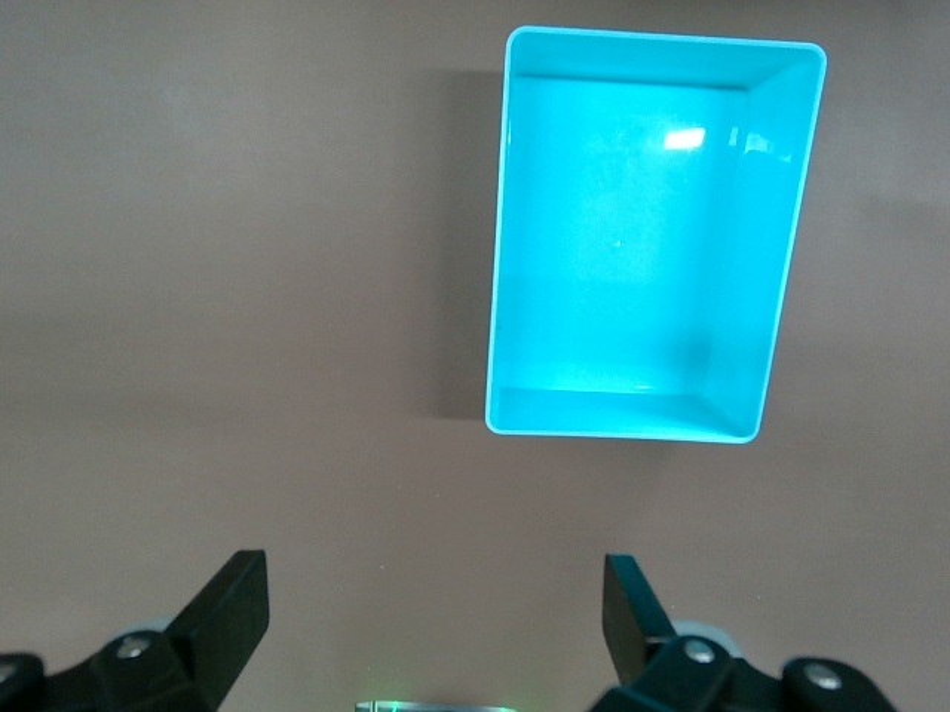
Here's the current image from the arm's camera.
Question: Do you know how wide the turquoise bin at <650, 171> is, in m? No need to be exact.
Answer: 0.25

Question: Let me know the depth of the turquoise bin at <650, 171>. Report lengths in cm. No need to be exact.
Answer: 54

